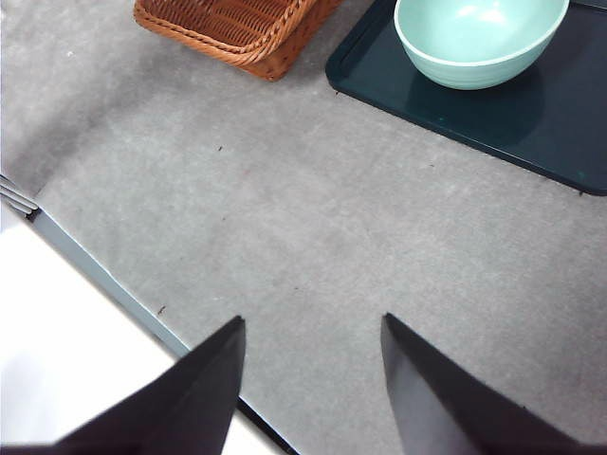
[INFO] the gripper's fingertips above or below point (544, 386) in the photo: above
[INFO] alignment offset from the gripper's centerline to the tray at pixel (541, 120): right by 17.3 cm, then up by 2.9 cm
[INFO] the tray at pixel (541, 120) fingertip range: 28.6 cm
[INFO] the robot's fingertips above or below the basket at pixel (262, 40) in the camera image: below
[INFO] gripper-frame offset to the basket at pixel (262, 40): left by 4.1 cm, then up by 8.7 cm, then forward by 28.8 cm
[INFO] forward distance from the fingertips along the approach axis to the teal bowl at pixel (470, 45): 29.2 cm
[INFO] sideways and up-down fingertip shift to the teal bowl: right by 13.5 cm, then up by 8.4 cm
